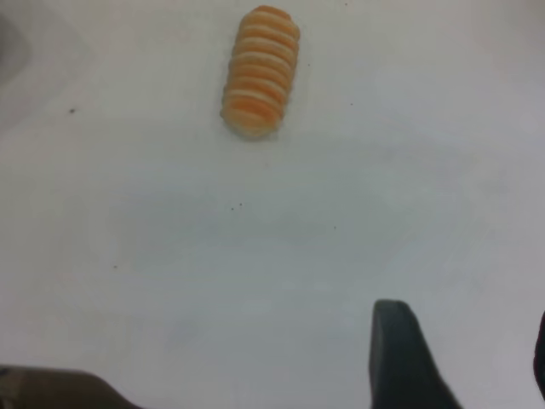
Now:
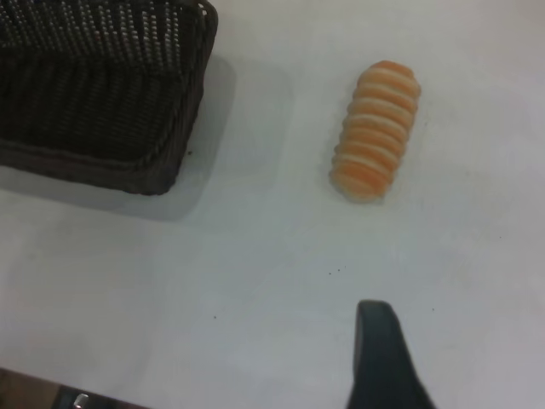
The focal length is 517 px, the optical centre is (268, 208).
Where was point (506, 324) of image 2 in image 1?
[401, 232]
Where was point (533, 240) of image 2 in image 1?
[416, 157]
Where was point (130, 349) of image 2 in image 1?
[23, 311]
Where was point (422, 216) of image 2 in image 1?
[315, 146]
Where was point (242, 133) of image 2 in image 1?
[128, 86]
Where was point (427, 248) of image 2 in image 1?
[323, 174]
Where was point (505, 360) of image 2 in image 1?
[404, 265]
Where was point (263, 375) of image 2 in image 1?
[173, 314]
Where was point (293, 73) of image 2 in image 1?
[176, 27]
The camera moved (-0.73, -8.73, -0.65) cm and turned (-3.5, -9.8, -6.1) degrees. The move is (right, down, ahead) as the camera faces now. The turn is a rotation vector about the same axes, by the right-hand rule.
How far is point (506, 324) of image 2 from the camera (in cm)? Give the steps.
Match in image 1: (401, 232)
Lens distortion: small
Without the rotation = (401, 232) rotated by (3.5, 9.8, 6.1) degrees = (498, 221)
Shift in y = 221 - 324 = -103 px
Pixels from centre = 221 - 208 = 13 px
Depth = (focal length × move down - pixels from centre × move ahead) / shift = (517 × (-8.73) - 13 × (-0.65)) / (-103) = (-4513.41 - (-8.45)) / (-103) = -4504.96 / (-103) = 43.7 cm
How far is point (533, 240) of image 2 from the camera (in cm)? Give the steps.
Match in image 1: (416, 157)
Lens distortion: small
Without the rotation = (416, 157) rotated by (3.5, 9.8, 6.1) degrees = (526, 142)
Shift in y = 142 - 240 = -98 px
Pixels from centre = 142 - 208 = -66 px
Depth = (focal length × move down - pixels from centre × move ahead) / shift = (517 × (-8.73) - (-66) × (-0.65)) / (-98) = (-4513.41 - 42.9) / (-98) = -4556.31 / (-98) = 46.5 cm
